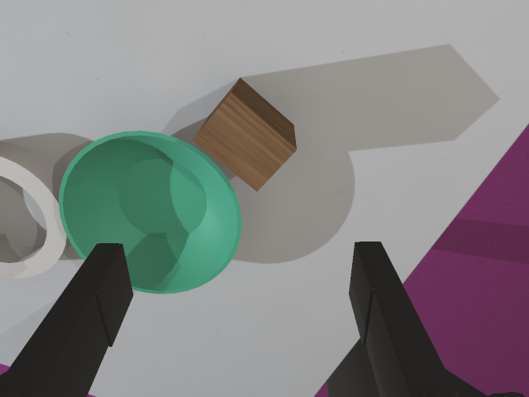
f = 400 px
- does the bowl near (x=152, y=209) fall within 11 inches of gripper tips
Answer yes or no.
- Yes
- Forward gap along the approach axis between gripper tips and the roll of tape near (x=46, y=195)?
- About 5.4 inches
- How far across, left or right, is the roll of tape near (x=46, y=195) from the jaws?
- Left 5.8 inches
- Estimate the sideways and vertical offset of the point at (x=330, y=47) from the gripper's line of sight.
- Right 2.0 inches, up 2.1 inches
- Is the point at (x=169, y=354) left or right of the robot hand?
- Left
